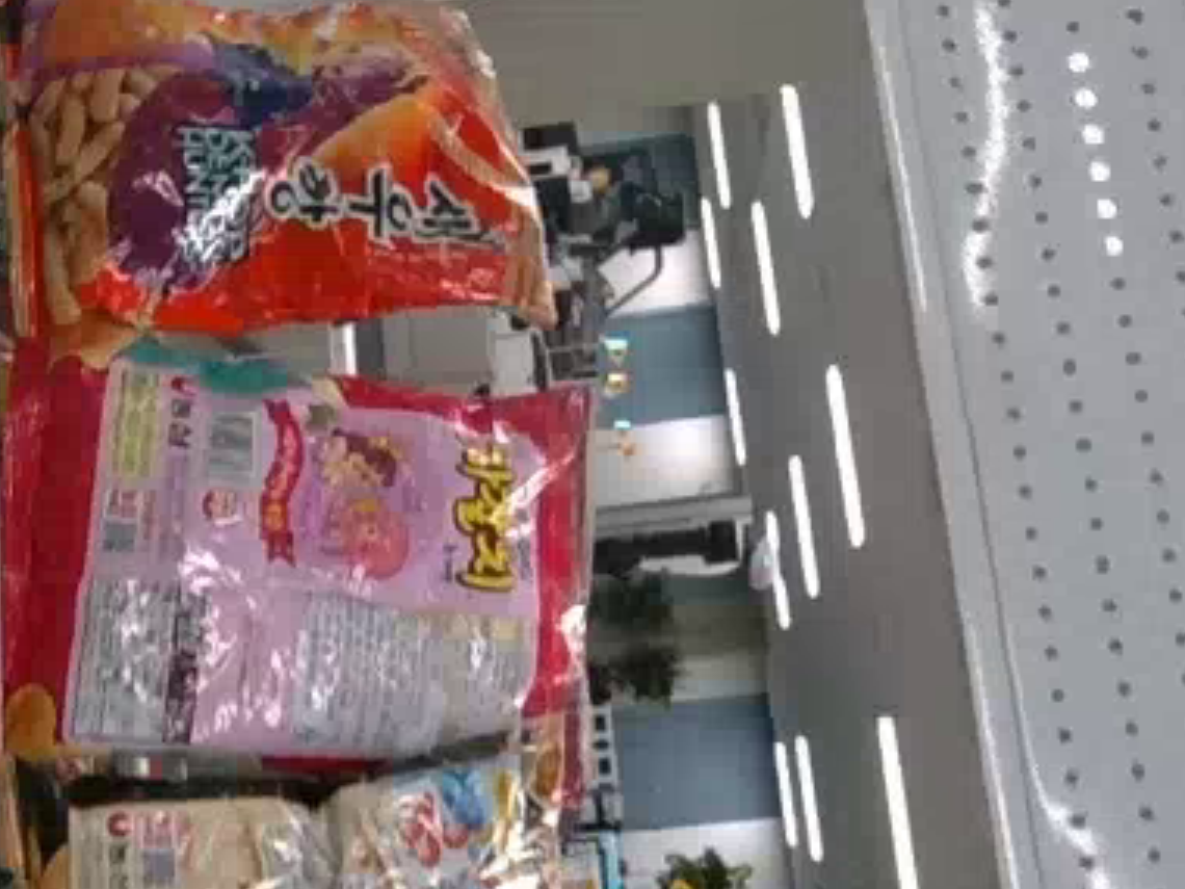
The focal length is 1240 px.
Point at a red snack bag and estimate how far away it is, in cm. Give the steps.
Location: (269, 566)
Edges: (4, 544), (584, 575)
Span in pixels = sqrt((584 - 4)**2 + (575 - 544)**2) = 581 px
Real span ~ 22.3 cm
Depth = focal length * real span / span in pixels = 1240 * 22.3 / 581 = 47.6 cm
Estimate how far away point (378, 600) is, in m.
0.459
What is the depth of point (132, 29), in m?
0.454
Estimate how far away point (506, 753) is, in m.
0.456
